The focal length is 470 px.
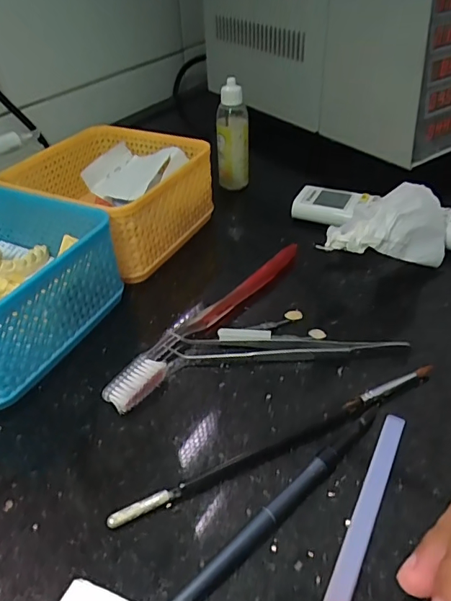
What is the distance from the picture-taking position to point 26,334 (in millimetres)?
264

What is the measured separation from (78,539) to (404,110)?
2.167 ft

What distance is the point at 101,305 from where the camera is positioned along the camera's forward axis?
319mm

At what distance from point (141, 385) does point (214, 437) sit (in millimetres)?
50

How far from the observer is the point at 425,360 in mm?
283

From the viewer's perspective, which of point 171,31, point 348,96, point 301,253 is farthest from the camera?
point 171,31

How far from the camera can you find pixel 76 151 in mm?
428

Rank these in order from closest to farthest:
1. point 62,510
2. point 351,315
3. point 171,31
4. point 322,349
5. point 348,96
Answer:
point 62,510 → point 322,349 → point 351,315 → point 348,96 → point 171,31

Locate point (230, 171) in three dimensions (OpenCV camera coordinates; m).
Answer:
(0.006, -0.134, 0.495)

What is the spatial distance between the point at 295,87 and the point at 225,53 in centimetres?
10.8

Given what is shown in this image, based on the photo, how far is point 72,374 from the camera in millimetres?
285

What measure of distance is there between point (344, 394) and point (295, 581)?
0.103m

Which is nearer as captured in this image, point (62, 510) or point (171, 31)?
point (62, 510)

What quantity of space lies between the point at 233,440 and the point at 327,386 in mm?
65

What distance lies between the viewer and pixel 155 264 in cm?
35.9

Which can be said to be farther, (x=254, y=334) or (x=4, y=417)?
(x=254, y=334)

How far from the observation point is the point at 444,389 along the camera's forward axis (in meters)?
0.267

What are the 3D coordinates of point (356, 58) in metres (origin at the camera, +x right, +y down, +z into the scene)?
(0.126, -0.232, 0.454)

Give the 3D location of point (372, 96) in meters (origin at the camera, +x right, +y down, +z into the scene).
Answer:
(0.184, -0.254, 0.590)

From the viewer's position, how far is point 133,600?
0.189 meters

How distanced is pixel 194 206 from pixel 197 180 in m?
0.022

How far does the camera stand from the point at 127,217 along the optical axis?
0.317 meters

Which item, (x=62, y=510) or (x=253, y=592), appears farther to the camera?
(x=62, y=510)
